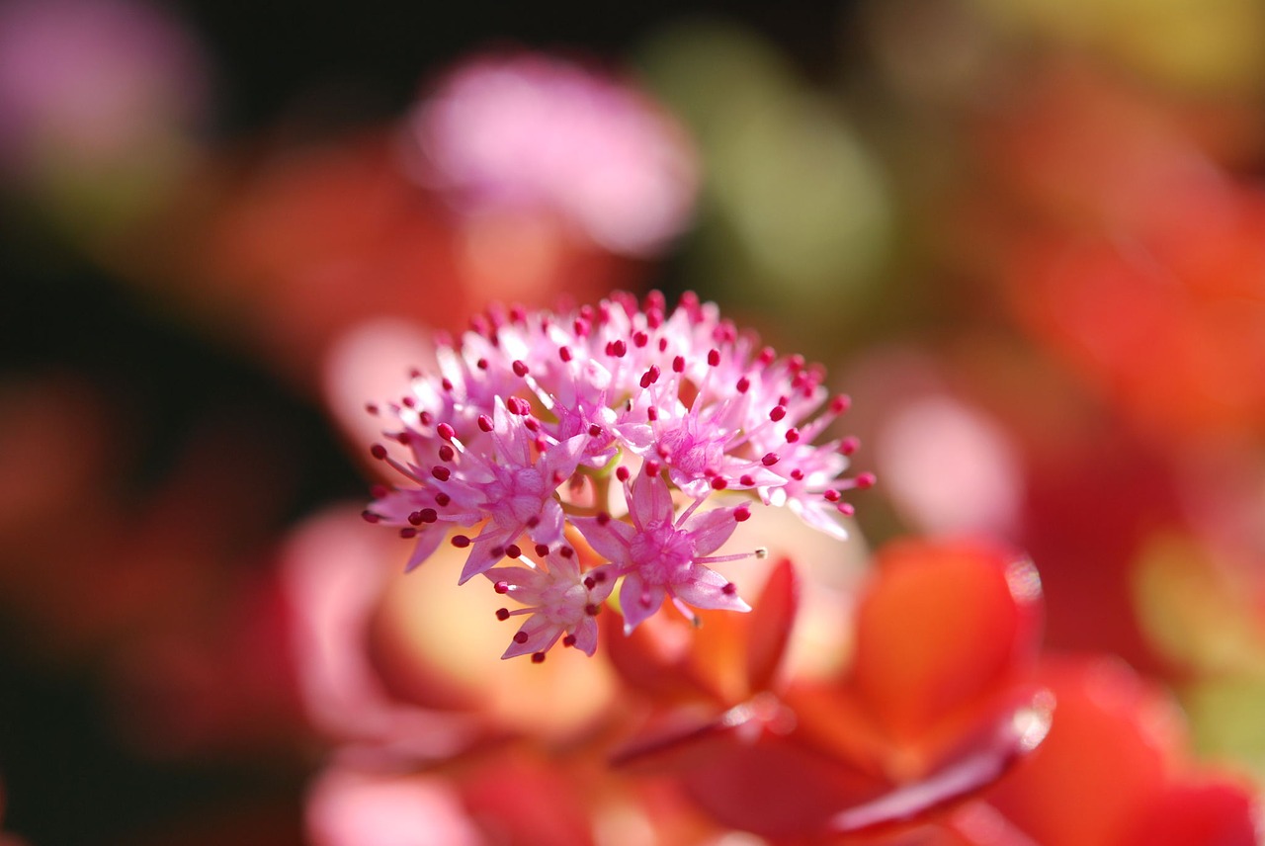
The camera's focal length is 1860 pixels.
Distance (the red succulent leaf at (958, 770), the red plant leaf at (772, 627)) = 16 mm
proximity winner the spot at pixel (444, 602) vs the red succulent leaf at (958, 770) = The red succulent leaf at (958, 770)
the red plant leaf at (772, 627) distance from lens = 120 mm
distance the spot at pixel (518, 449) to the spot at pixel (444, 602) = 42 mm
